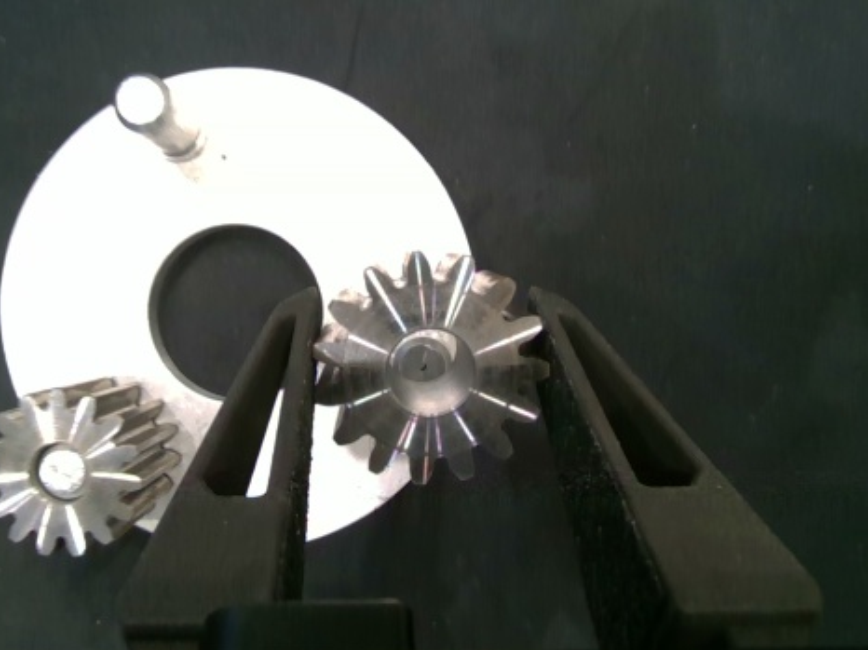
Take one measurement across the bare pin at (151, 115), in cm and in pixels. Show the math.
Real size ≈ 2.6 cm
Edge pixels: (127, 77), (179, 158)
Apparent size = √((179 − 127)² + (158 − 77)²) = 96 px
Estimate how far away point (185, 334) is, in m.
0.18
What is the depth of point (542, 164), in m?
0.17
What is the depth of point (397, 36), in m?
0.17
